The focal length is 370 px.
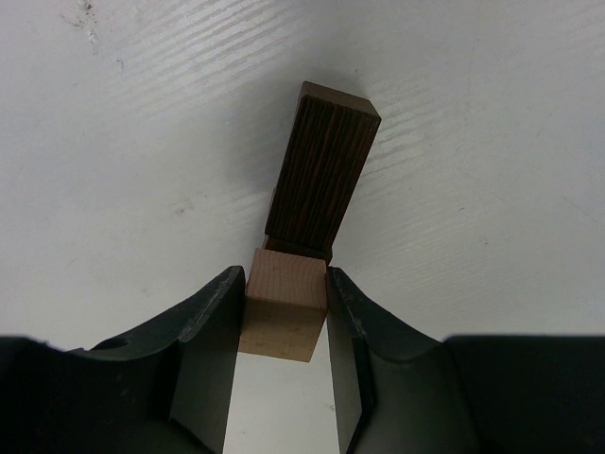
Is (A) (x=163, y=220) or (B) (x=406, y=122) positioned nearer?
(B) (x=406, y=122)

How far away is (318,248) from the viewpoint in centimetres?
15.8

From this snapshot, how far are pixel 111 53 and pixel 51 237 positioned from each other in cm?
10.4

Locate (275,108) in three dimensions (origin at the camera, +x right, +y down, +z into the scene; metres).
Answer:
(-0.010, -0.053, 0.156)

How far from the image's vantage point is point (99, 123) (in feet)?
0.527

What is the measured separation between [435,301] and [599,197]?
9.4cm

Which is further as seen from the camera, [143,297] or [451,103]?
[143,297]

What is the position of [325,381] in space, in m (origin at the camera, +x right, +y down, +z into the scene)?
(0.018, 0.101, 0.250)

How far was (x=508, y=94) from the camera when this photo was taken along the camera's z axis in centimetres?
15.1

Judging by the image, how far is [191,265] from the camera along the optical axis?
0.657ft

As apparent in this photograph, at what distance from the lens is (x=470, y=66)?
146 mm

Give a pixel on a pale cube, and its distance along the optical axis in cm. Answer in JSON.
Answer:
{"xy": [282, 320], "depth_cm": 13.5}

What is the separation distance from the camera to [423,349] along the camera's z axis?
69 millimetres

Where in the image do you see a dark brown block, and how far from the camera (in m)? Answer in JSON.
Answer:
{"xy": [321, 175], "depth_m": 0.141}

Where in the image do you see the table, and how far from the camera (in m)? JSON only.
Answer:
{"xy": [492, 142], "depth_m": 0.162}

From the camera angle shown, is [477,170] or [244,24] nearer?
[244,24]

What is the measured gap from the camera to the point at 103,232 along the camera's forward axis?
190 millimetres

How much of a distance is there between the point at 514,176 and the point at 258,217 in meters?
0.122

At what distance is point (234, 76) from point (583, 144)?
154 millimetres

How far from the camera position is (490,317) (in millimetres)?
216
